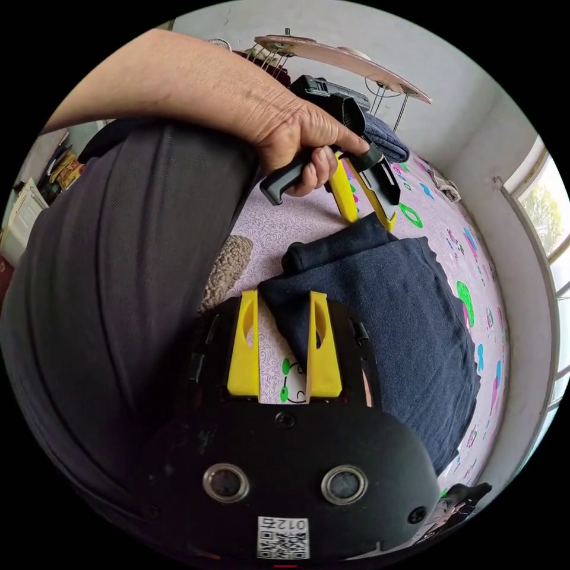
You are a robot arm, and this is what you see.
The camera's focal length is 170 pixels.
How much distance separates the camera from the spot at pixel (365, 202)? Answer: Looks like 0.559 meters.
